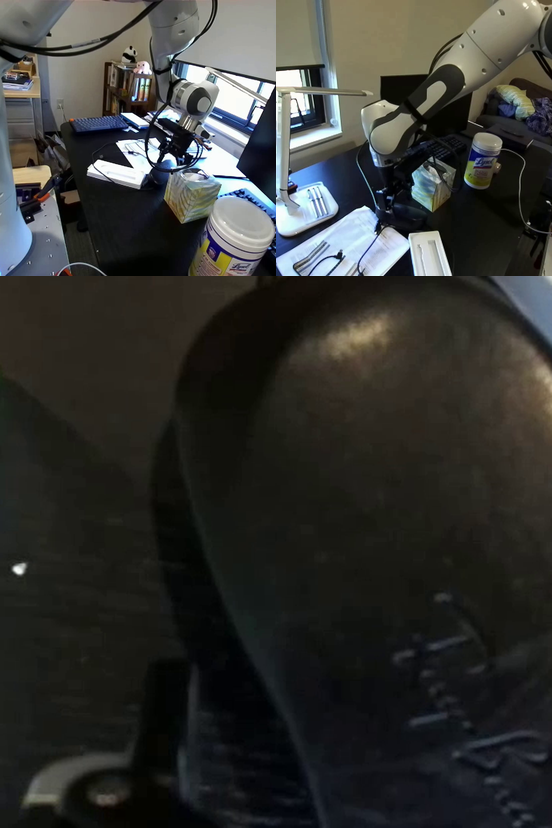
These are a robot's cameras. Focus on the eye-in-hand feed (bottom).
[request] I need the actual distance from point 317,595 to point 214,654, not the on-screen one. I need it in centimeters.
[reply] Roughly 5.4 cm.
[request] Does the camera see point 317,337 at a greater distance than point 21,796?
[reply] Nope.
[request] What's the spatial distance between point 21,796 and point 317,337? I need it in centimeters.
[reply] Roughly 11.7 cm.
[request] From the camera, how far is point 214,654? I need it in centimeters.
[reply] Roughly 21.3 cm.
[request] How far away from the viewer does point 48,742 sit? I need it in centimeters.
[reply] Roughly 21.1 cm.
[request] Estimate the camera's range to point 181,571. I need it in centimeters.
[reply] Roughly 21.3 cm.
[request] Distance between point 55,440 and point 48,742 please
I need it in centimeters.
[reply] Roughly 6.5 cm.
